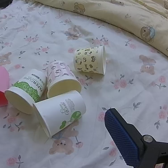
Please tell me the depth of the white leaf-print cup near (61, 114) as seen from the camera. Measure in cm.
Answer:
About 22.2 centimeters.
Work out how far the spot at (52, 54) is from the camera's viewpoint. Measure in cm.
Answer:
It's roughly 39.7 centimeters from the lens.
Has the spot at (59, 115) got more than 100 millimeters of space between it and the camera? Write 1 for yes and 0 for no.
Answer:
1
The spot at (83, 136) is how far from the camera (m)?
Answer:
I'd say 0.252 meters.
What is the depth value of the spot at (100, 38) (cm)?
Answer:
The spot at (100, 38) sits about 40.9 centimeters away.
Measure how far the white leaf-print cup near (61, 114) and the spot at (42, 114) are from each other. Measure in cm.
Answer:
Roughly 3.2 centimeters in a straight line.
